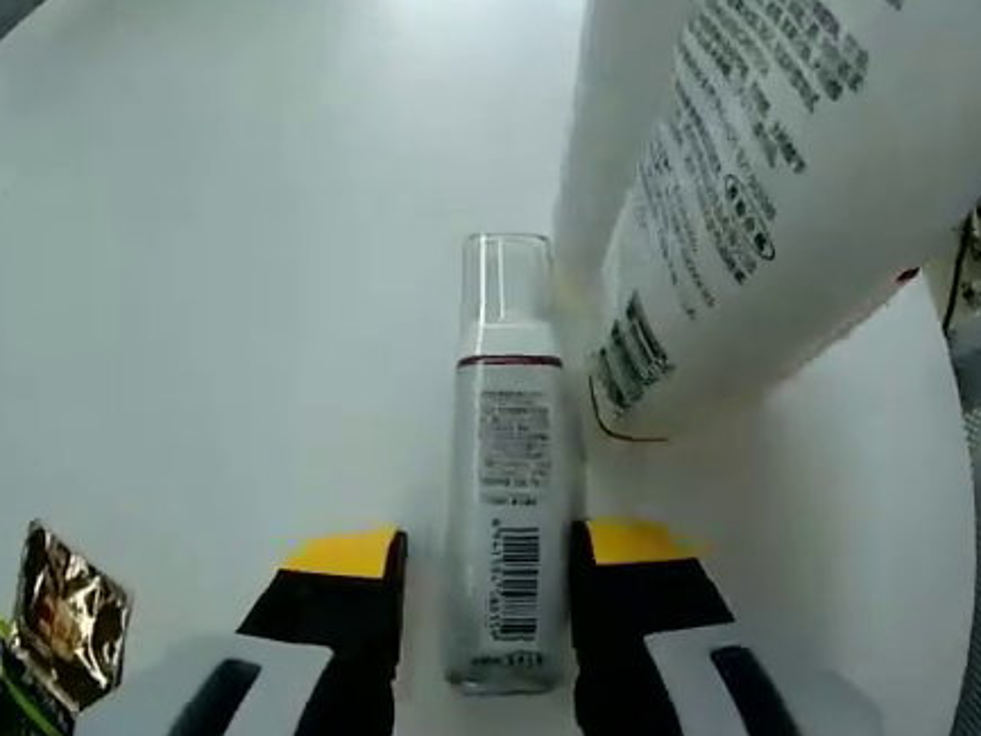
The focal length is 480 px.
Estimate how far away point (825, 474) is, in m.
0.122
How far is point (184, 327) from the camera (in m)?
0.158
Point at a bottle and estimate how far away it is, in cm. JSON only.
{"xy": [513, 449], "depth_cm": 10.6}
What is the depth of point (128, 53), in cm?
29.0
